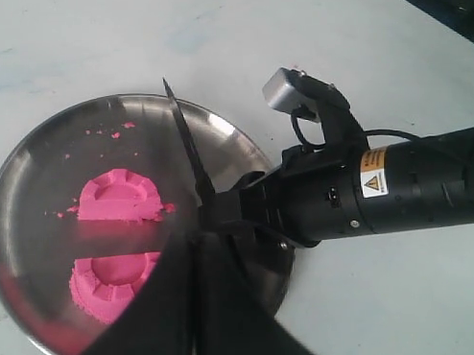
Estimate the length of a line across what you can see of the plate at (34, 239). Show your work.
Physical span ~ 23.2 cm
Edge pixels: (4, 303), (170, 112)
Span in pixels = sqrt((170 - 4)**2 + (303 - 112)**2) = 253 px
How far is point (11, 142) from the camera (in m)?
0.44
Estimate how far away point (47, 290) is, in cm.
36.7
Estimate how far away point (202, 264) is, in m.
0.10
